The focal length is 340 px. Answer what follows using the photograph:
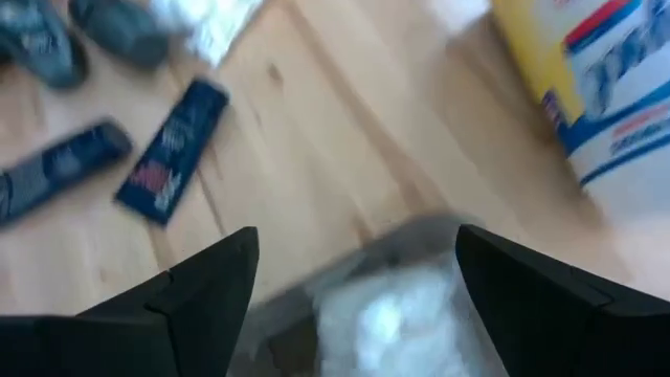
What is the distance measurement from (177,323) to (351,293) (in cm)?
11.7

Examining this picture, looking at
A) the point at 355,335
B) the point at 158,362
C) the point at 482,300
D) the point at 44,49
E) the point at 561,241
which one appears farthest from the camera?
the point at 44,49

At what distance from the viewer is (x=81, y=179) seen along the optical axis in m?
0.228

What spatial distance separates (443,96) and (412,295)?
16.6cm

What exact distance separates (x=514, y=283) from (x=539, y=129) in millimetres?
214

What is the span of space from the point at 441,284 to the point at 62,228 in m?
0.244

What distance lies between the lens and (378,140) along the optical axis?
0.812 feet

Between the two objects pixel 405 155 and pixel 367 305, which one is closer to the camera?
pixel 367 305

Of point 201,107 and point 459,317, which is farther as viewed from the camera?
point 201,107

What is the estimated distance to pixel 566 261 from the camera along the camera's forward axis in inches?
8.55

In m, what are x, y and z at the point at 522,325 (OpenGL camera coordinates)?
(0.043, -0.032, -0.077)

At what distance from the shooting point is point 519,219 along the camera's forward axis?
0.745 feet

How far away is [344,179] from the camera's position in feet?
0.778

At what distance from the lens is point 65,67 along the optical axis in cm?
25.6

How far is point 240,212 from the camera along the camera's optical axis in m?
0.230

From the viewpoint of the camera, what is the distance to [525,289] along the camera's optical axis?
0.076 meters

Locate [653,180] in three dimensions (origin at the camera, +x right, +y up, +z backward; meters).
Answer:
(0.156, 0.003, -0.163)

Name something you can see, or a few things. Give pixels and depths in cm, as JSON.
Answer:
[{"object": "white crinkly packet", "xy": [393, 313], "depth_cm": 15.4}]
